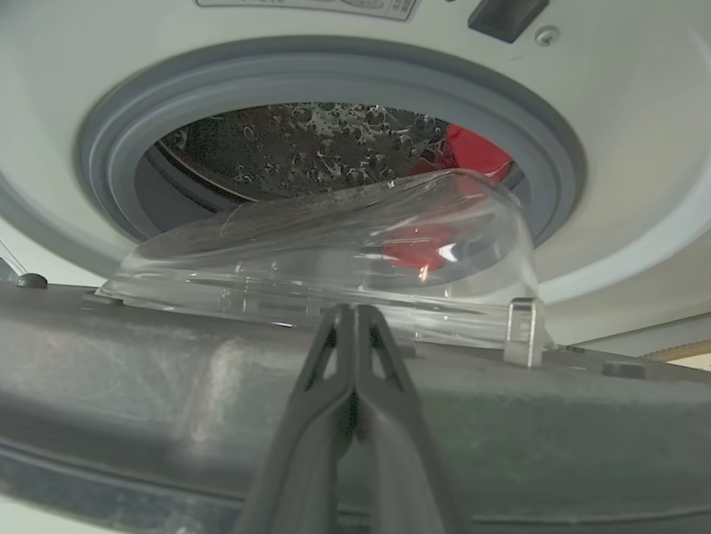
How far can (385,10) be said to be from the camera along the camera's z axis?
0.567 ft

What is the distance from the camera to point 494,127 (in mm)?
214

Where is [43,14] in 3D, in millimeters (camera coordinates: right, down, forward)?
(-118, -95, 177)

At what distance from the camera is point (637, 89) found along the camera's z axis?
0.619 feet

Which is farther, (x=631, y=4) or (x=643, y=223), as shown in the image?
(x=643, y=223)

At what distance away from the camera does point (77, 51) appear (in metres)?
0.195

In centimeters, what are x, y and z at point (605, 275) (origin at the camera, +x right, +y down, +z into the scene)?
(17.9, 0.6, 34.2)

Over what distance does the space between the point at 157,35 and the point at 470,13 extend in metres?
0.120

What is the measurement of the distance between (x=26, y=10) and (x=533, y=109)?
0.203 metres

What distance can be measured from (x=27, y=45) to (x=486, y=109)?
19.1 centimetres

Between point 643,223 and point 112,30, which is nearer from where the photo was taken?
point 112,30

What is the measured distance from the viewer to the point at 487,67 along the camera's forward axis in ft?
0.625

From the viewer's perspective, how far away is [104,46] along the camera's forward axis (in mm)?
193

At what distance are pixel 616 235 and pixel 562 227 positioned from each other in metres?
0.035

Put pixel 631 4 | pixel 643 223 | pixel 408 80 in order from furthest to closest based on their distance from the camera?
pixel 643 223, pixel 408 80, pixel 631 4

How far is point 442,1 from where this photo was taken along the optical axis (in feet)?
0.545

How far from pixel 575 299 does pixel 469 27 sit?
0.276 meters

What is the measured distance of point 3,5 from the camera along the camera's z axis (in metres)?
0.171

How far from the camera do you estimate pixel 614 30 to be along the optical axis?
0.165 m

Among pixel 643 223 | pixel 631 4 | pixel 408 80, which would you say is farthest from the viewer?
pixel 643 223

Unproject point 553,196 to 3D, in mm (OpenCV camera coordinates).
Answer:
(107, -38, 263)

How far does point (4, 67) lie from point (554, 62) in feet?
0.747
